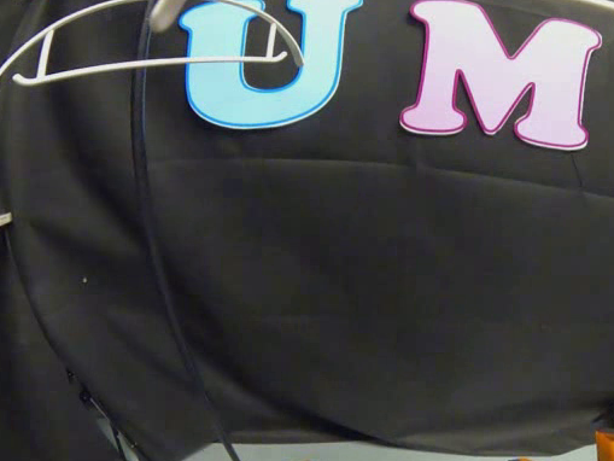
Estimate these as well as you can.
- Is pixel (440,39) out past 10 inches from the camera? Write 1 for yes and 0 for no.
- 1
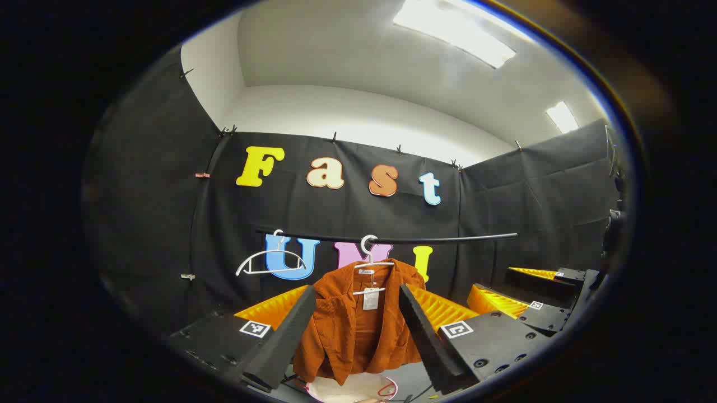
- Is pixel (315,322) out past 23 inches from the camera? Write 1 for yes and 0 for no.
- 0
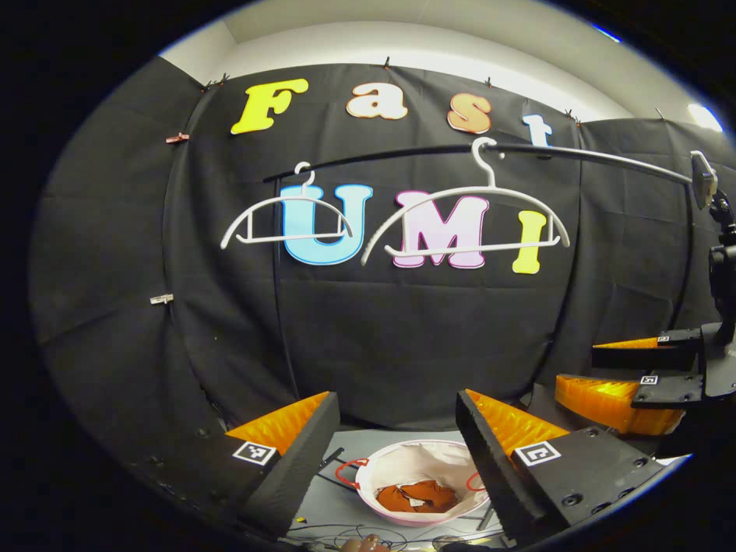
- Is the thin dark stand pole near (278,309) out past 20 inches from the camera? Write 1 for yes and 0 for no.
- 1
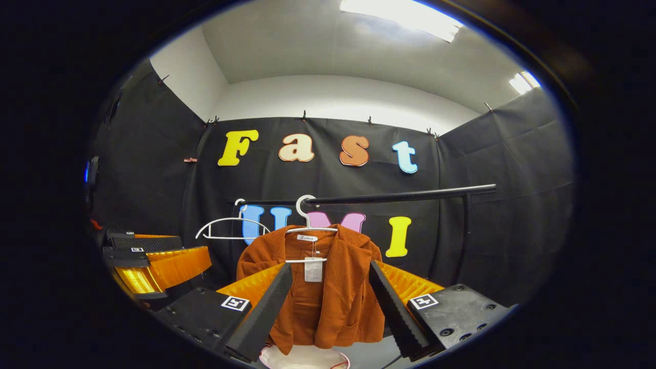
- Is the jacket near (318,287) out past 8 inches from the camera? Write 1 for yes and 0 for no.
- 1
